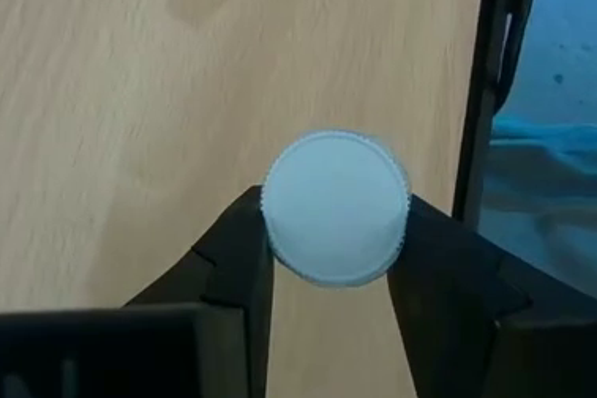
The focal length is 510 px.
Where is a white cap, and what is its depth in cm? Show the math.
Position in the image: (335, 196)
Edges: (320, 283), (347, 132)
Size in the image = sqrt((347 - 320)**2 + (283 - 132)**2) = 153 px
Real size ~ 2.8 cm
Depth = focal length * real size / size in the image = 510 * 2.8 / 153 = 9.3 cm
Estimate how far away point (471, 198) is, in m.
0.189
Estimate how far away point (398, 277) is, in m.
0.092
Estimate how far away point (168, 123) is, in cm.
16.3
